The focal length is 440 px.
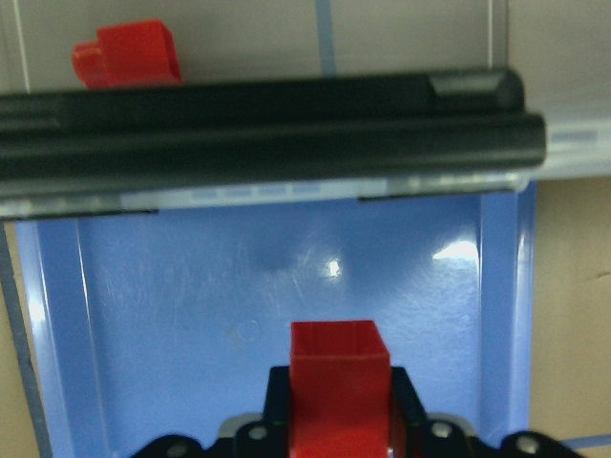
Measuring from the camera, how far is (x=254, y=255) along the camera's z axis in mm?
314

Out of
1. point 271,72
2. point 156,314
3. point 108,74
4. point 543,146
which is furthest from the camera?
point 156,314

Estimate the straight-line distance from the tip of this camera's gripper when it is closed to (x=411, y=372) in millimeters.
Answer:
193

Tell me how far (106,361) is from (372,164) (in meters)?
0.273

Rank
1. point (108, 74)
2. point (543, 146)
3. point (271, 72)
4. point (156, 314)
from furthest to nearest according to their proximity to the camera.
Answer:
point (156, 314), point (271, 72), point (108, 74), point (543, 146)

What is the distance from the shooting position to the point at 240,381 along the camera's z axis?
32.8 cm

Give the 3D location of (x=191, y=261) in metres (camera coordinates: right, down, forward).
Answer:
(-0.083, 0.024, 0.312)

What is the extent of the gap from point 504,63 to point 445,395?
0.807ft

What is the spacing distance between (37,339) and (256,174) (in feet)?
0.788

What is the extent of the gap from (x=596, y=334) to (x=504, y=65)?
21.6cm

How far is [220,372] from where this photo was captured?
0.326 m

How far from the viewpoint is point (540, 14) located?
294mm

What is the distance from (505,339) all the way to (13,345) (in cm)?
35.3

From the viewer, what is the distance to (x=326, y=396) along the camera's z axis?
0.140 metres

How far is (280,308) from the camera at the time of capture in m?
0.321

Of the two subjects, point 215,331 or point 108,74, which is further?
point 215,331

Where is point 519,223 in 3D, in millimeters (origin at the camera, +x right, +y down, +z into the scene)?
(142, -3, 298)

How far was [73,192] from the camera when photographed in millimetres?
133

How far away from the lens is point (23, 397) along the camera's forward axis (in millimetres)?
323

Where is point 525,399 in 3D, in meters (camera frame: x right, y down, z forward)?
(0.156, 0.123, 0.318)

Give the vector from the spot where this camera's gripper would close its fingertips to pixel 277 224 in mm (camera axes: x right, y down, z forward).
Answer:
(-34, -61, 151)

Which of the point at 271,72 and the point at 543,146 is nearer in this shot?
the point at 543,146

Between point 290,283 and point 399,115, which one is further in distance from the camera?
point 290,283

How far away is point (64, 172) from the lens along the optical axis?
0.130 meters

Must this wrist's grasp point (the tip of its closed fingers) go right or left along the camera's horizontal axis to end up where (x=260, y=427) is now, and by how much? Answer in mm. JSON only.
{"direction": "left", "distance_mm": 25}

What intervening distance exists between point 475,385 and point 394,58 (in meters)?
0.249

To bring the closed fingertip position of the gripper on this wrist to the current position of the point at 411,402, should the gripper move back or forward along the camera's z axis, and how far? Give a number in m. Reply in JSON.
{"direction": "back", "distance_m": 0.030}
